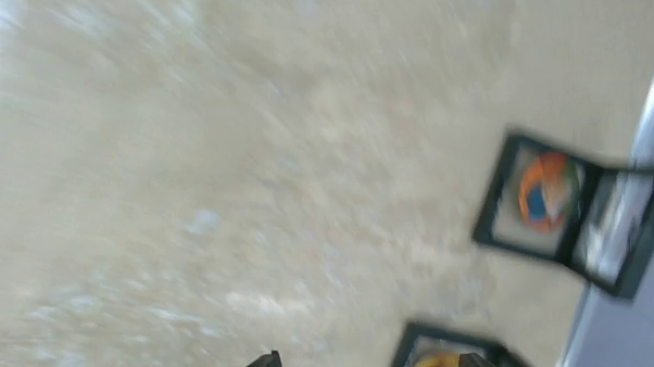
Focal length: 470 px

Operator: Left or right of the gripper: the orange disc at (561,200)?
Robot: right
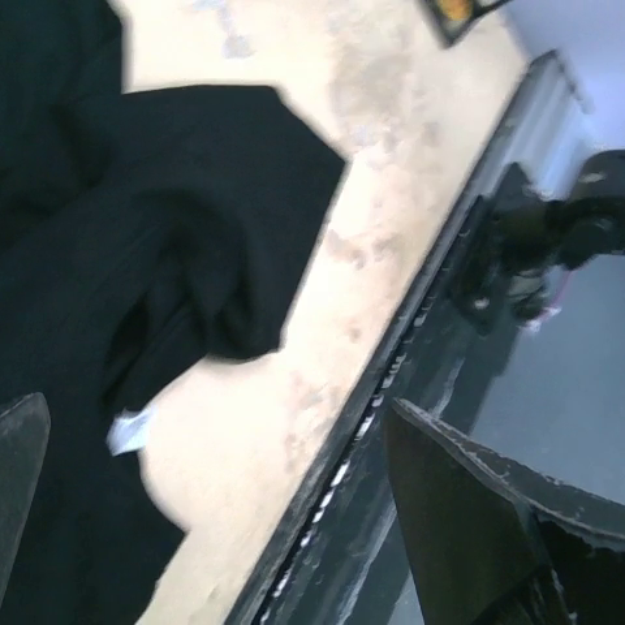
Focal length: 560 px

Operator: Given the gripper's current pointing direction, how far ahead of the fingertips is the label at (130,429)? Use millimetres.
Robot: 84 millimeters
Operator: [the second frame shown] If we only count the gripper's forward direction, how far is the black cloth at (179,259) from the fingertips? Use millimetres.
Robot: 154 millimeters
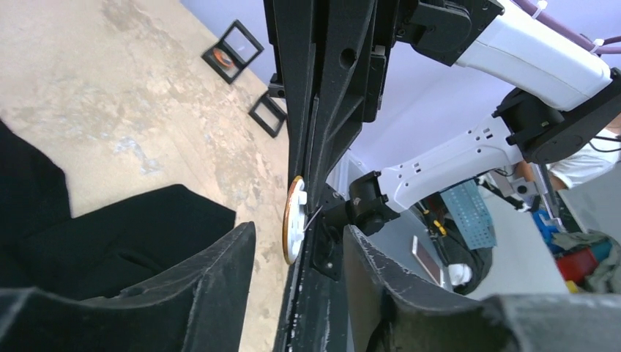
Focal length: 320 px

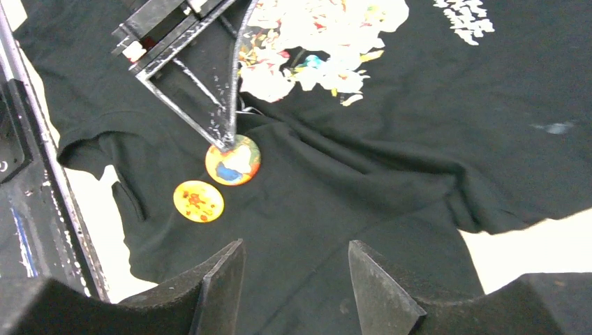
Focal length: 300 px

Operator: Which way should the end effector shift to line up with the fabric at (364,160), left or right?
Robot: right
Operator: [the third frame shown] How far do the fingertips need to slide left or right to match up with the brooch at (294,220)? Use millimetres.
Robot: left by 2 millimeters
